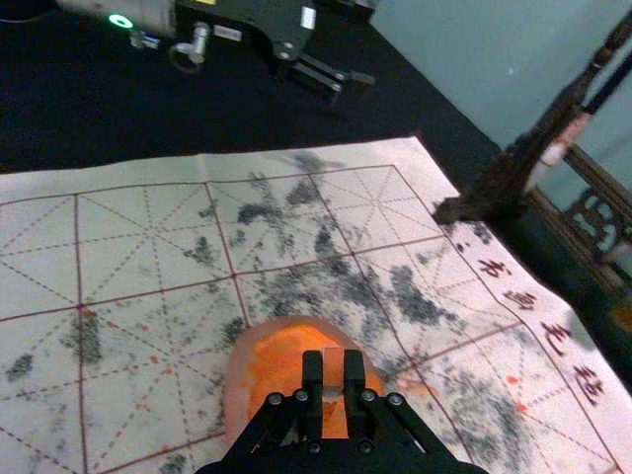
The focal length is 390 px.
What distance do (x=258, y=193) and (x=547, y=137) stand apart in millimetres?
236

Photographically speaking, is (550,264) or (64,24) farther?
(64,24)

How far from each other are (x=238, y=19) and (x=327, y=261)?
187 mm

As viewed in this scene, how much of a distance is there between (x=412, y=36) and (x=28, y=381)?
0.62 metres

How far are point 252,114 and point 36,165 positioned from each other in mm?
207

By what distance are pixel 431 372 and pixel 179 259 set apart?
192 millimetres

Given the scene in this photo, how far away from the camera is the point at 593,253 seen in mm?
280

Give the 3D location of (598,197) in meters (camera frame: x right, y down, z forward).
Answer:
(0.206, -0.028, 0.278)

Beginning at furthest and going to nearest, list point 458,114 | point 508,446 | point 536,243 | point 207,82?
point 458,114 > point 207,82 > point 536,243 > point 508,446

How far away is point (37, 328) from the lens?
0.23 metres

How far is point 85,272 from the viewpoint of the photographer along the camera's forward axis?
0.26m

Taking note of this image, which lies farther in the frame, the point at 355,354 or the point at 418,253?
the point at 418,253

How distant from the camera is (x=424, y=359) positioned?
0.27 metres

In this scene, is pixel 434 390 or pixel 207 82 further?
pixel 207 82

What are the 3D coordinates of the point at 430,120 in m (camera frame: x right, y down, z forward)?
(0.147, -0.146, 0.488)

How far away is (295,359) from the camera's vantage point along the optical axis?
0.776ft

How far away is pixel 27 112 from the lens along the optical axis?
1.147ft

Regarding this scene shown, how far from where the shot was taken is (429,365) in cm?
26.2

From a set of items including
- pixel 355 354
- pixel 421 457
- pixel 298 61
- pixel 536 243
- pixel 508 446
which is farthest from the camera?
pixel 536 243

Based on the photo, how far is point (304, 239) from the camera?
0.32 metres

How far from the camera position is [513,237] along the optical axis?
1.214 ft

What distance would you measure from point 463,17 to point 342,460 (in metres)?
0.56

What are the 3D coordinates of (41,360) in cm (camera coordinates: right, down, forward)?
(-15.4, 7.0, 21.9)
